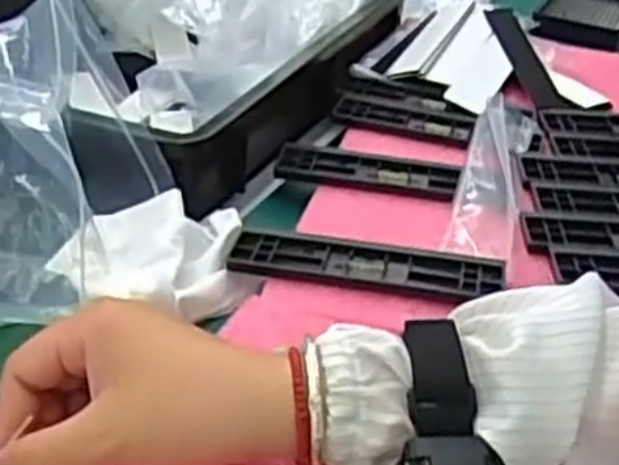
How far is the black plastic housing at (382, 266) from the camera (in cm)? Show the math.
Opposite edges: (231, 249), (504, 284)
Physical size ≈ 16.1 cm
Apparent size = √((504 − 231)² + (284 − 249)²) = 275 px
Focal length ≈ 960 px
Depth = focal length × physical size ÷ apparent size = 960 × 16.1 ÷ 275 = 56.2 cm
